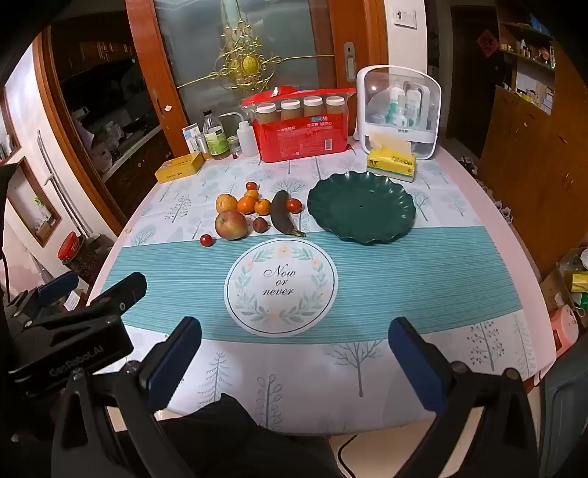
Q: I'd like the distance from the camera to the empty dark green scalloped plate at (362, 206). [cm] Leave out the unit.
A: 48.4
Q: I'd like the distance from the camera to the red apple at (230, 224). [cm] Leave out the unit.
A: 43.6
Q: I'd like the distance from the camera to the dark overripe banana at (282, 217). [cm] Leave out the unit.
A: 46.6
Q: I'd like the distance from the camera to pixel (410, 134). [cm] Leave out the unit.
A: 53.4
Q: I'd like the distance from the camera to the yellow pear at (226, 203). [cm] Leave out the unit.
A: 49.9
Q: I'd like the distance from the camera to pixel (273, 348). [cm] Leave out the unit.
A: 31.9
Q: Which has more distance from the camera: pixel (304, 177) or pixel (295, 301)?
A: pixel (304, 177)
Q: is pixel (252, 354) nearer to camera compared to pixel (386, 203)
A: yes
